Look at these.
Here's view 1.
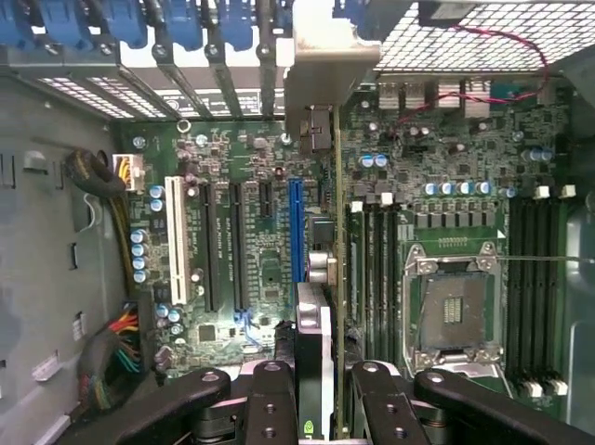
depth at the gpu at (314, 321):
4.9 inches
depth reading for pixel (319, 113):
5.1 inches
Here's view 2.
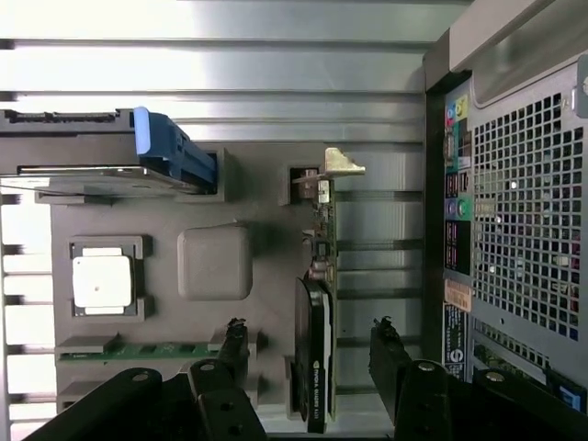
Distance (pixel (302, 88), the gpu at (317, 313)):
6.9 inches
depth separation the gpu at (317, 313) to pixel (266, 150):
2.8 inches
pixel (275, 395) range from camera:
11.3 inches
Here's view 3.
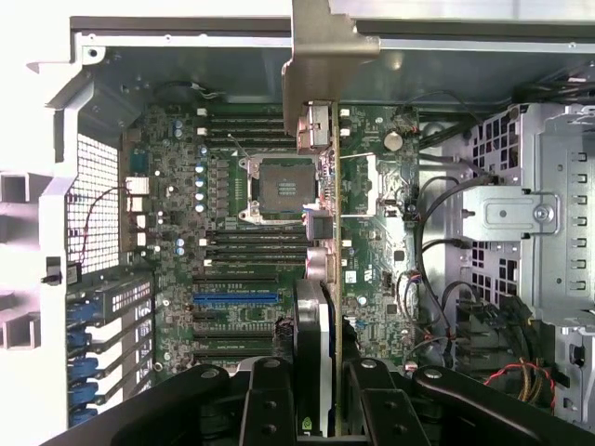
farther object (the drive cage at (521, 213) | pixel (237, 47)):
the drive cage at (521, 213)
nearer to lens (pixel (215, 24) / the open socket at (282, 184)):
pixel (215, 24)
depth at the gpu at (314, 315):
4.9 inches
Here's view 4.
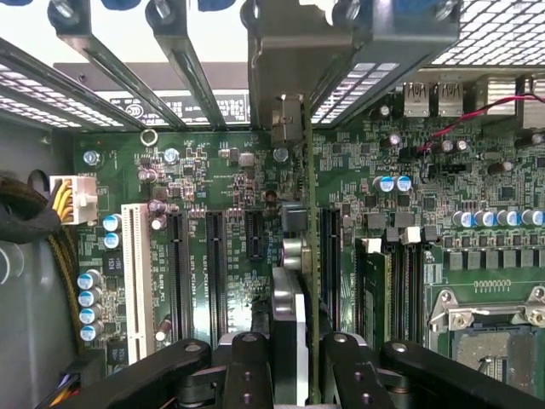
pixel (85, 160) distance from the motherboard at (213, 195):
2.7 inches
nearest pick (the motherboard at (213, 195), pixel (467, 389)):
pixel (467, 389)
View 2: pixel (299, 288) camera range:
9.4 inches
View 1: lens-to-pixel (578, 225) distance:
10.5 inches
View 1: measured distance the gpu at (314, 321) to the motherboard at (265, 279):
5.5 inches
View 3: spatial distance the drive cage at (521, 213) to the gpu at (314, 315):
10.8 inches
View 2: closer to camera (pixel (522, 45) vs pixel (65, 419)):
pixel (65, 419)
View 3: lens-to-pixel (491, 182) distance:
13.4 inches
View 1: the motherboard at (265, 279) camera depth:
10.3 inches
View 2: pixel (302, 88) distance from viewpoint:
11.1 inches
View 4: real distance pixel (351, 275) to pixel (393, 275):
0.9 inches
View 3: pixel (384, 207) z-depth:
15.4 inches
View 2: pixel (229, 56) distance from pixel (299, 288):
7.3 inches
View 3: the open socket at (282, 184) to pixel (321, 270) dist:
9.9 inches
